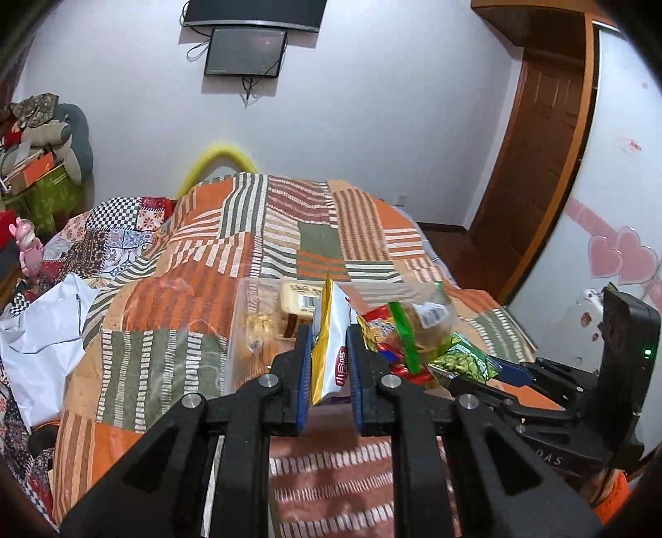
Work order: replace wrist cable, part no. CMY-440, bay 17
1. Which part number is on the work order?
CMY-440
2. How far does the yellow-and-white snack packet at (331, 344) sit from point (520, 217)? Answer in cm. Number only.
216.7
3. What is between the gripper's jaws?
A shiny snack packet
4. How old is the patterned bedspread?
The photo can't show how old the bedspread is.
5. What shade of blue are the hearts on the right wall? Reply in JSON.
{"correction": "The hearts are not blue", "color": "pink"}
